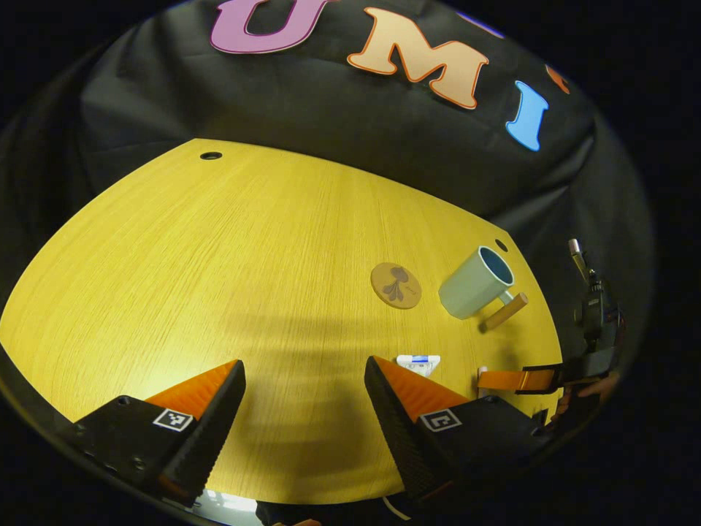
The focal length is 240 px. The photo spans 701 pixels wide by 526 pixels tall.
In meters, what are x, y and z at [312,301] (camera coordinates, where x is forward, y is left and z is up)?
(0.258, 0.043, -0.049)

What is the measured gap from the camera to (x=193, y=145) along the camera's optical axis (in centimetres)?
45.0

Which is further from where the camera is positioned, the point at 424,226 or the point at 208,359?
the point at 424,226

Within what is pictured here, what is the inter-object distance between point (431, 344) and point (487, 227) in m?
0.576

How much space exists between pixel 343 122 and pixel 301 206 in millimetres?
316

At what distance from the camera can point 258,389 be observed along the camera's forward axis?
0.551ft

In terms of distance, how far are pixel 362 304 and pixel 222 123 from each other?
24.68 inches

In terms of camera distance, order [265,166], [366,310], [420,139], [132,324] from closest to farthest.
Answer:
1. [132,324]
2. [366,310]
3. [265,166]
4. [420,139]

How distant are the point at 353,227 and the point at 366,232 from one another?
0.082 feet

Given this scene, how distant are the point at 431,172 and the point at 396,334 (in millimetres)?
534

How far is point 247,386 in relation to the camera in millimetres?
166

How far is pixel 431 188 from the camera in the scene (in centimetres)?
63.2

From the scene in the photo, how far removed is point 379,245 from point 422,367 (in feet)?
0.730

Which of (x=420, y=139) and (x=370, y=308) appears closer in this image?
(x=370, y=308)

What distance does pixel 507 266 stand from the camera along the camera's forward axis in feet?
0.950

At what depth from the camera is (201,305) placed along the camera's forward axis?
20.1 cm

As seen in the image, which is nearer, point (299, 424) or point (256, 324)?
point (299, 424)

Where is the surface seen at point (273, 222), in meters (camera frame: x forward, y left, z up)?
(0.328, 0.112, 0.069)

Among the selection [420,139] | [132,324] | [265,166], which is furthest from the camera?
[420,139]

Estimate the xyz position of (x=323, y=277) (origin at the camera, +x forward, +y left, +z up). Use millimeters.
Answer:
(289, 33, -20)

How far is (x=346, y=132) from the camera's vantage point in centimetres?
51.0

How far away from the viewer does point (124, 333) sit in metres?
0.138

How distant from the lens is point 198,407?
0.068 m
